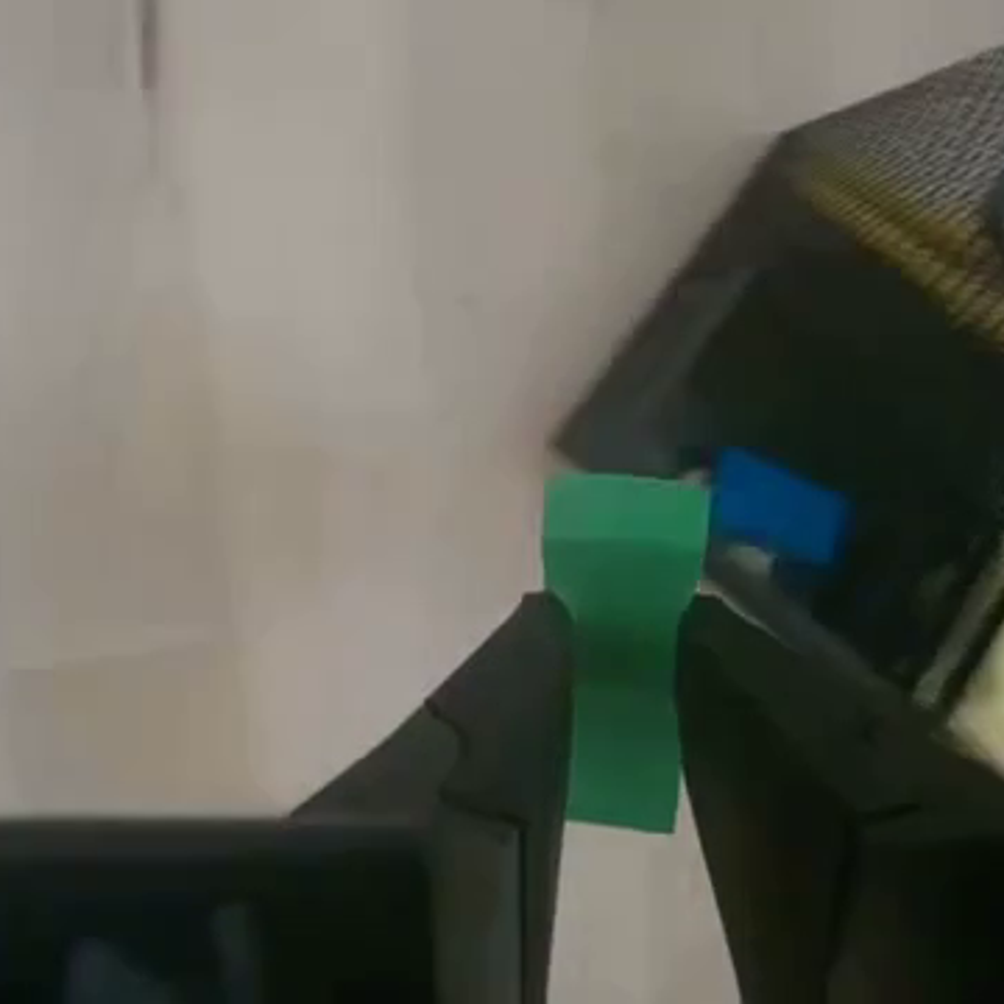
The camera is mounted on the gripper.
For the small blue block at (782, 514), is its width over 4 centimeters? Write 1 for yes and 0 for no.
0
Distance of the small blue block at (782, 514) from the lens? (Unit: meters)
about 0.229 meters
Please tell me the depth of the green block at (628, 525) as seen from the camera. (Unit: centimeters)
about 10.0 centimeters
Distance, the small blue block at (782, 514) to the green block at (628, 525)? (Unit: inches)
about 5.5 inches
